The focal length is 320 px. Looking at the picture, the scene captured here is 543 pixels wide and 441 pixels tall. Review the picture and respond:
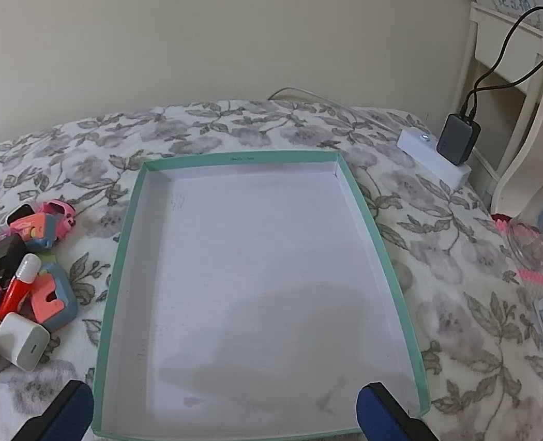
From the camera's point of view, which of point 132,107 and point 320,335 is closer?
point 320,335

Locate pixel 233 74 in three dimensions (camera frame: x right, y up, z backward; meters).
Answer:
(-0.059, 0.275, -0.546)

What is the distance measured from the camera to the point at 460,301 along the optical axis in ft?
0.898

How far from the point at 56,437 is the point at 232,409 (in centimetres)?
15.5

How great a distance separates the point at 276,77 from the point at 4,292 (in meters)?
0.544

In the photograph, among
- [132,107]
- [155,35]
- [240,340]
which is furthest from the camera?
[132,107]

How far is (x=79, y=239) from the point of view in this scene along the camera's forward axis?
30.2cm

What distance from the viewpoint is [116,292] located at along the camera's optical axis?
233 mm

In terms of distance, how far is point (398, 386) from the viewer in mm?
210

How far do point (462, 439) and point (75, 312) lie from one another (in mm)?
353

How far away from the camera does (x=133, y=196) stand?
31.0cm

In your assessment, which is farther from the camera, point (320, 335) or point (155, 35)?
point (155, 35)

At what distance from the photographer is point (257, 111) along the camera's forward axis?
0.516 m

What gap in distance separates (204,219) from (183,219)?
0.022 m

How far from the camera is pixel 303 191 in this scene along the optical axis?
0.364 m

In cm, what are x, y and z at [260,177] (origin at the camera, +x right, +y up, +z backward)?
(-1.2, 5.2, -37.8)

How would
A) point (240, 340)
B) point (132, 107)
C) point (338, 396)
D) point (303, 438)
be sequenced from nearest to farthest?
point (303, 438) → point (338, 396) → point (240, 340) → point (132, 107)

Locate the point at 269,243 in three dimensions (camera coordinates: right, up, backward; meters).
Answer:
(-0.002, -0.022, -0.304)

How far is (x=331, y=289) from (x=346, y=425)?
0.117 metres

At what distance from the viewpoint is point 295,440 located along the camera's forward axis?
0.563ft

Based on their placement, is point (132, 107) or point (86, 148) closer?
point (86, 148)

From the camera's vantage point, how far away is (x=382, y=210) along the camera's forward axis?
35.7 centimetres

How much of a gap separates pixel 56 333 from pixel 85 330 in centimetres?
3.2
